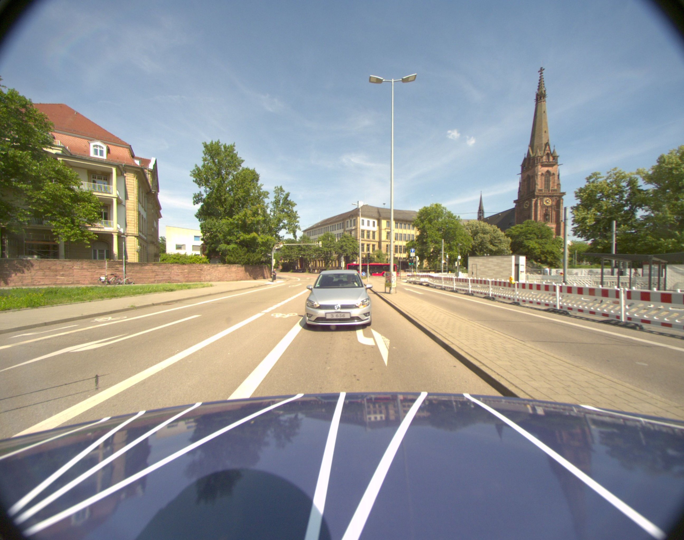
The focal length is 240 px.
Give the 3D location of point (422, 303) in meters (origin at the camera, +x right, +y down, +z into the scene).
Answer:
(3.40, 1.35, 10.38)

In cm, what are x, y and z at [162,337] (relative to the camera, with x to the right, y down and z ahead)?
(-473, 170, 629)

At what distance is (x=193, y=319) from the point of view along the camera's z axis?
28.5 feet

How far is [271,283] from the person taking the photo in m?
31.4

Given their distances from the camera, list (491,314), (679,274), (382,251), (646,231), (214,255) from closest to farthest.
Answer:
1. (491,314)
2. (679,274)
3. (646,231)
4. (214,255)
5. (382,251)

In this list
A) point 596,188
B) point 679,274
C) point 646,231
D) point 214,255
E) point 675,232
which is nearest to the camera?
point 679,274

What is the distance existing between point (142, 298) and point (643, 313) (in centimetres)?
2487

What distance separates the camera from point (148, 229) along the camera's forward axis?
139 ft

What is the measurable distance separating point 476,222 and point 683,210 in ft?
124

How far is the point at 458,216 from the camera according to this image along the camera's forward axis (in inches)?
2591

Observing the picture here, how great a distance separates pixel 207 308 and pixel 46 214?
81.5ft

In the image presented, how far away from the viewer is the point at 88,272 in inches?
848

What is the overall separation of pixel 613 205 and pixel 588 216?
10.4 m

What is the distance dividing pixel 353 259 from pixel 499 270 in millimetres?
52521

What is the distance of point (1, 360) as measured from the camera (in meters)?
4.86

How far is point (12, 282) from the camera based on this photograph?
62.5ft

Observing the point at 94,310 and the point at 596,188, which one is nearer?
the point at 94,310

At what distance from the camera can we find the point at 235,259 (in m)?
33.0

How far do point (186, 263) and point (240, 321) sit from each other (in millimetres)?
23830

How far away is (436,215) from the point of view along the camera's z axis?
6630cm

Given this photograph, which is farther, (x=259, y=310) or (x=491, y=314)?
(x=259, y=310)

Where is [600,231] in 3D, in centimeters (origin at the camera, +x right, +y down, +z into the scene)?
(4704, -748, 4399)

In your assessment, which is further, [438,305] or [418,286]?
[418,286]
